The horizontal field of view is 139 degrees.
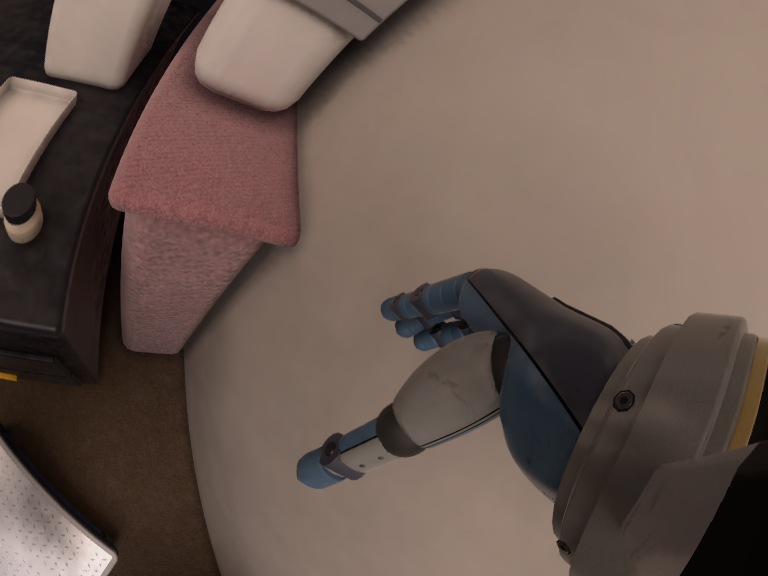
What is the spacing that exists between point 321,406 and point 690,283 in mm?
380

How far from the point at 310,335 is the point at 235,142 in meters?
0.315

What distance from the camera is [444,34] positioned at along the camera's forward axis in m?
0.295

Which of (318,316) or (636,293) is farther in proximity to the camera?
(318,316)

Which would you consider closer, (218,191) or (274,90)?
(218,191)

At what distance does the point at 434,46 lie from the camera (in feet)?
0.999

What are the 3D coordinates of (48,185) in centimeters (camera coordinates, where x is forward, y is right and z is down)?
(27.2, -52.5, -16.0)

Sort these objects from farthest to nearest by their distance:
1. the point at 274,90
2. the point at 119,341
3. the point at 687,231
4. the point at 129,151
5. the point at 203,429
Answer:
the point at 119,341 > the point at 203,429 > the point at 274,90 > the point at 129,151 > the point at 687,231

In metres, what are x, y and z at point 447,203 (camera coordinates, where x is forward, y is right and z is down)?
(0.269, 0.056, -0.075)

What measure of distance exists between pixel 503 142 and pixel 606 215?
0.354ft

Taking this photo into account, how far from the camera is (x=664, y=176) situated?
14.0cm

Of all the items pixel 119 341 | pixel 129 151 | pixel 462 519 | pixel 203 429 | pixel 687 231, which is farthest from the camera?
pixel 119 341

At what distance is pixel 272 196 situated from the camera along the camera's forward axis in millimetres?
431

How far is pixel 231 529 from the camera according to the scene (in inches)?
23.64

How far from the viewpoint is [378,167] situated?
344 millimetres

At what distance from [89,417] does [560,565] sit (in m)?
1.289

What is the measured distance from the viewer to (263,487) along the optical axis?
1.519ft

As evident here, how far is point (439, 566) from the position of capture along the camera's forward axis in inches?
8.31

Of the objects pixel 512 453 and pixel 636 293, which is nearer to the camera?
pixel 512 453

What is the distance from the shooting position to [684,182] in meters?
0.130

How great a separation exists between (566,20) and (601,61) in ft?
0.229

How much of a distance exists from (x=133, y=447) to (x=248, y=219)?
102.7 cm

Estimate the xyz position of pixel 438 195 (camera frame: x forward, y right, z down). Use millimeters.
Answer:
(277, 50, -84)
